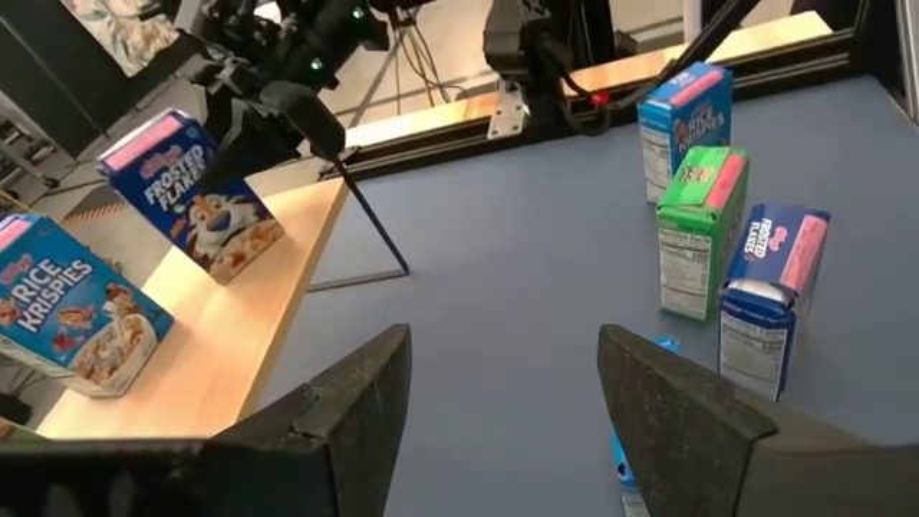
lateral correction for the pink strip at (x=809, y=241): right
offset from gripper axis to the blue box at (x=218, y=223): left by 8.2 inches, down by 1.6 inches
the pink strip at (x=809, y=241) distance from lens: 10.1 inches
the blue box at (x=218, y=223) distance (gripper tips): 13.3 inches
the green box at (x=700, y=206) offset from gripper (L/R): right by 5.6 inches
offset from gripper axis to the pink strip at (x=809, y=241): right by 7.2 inches, down by 0.8 inches
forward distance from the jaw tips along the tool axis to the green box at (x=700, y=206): 7.9 inches
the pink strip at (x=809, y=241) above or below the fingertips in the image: above
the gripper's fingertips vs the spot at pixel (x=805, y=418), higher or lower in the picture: higher
